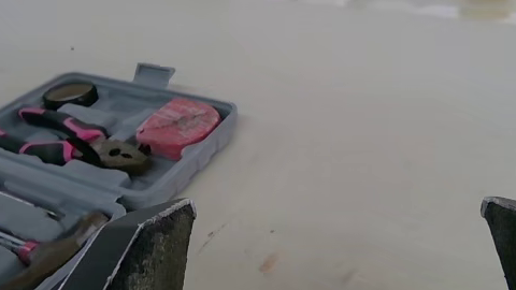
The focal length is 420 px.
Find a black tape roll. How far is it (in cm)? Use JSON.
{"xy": [81, 92], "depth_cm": 36.3}
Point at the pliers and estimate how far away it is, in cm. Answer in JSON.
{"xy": [88, 144], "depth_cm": 30.2}
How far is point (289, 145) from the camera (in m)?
0.32
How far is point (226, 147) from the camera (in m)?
0.32
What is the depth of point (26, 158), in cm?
29.4
